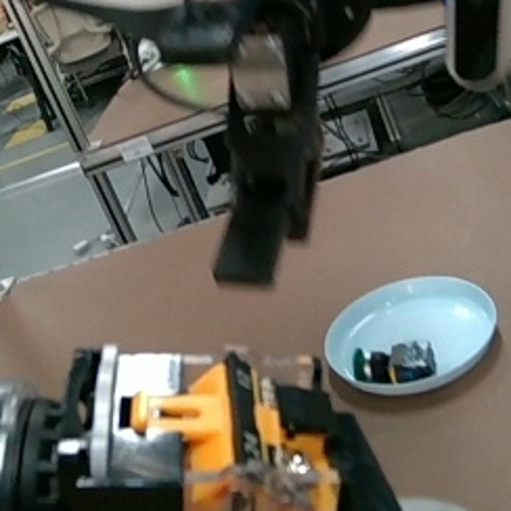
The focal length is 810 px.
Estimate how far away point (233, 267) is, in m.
0.347
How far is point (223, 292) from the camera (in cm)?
112.6
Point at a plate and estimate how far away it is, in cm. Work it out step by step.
Pixel: (442, 310)
Opposite edges: (327, 336), (493, 336)
Apparent size = 493 - 327 = 166 px
Actual size: about 17.6 cm
Distance = focal length * actual size / apparent size = 810 * 17.6 / 166 = 85.9 cm
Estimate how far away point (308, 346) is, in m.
0.937
